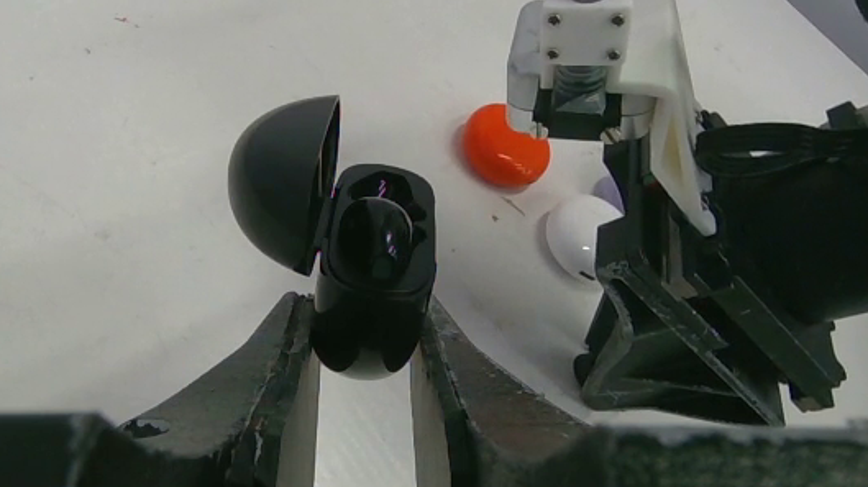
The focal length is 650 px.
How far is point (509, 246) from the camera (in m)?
0.32
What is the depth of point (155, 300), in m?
0.24
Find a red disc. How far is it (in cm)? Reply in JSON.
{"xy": [509, 158], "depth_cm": 33.0}
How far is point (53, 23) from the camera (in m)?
0.29
